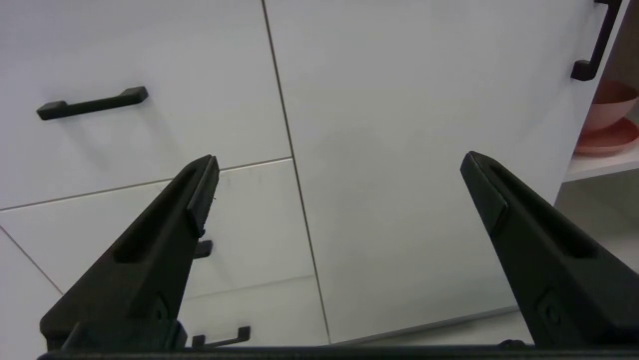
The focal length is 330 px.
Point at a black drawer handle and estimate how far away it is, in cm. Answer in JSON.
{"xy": [92, 103], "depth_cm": 32.1}
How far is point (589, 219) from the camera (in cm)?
79.4
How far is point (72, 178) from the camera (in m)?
0.387
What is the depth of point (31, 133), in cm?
35.3
